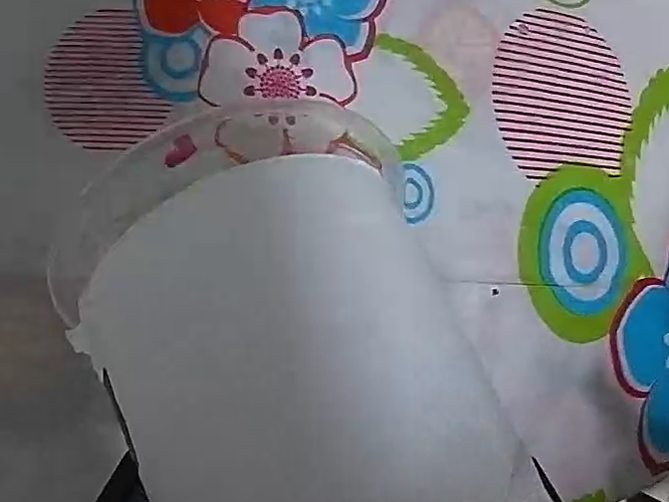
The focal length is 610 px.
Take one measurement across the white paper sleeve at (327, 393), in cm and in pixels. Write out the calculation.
Actual size ≈ 5.6 cm
Edge pixels: (144, 485), (458, 328)
Size in the image = √((458 - 144)² + (485 - 328)²) = 351 px
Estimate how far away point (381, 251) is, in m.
0.096
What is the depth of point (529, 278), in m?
0.177
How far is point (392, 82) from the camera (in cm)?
16.0
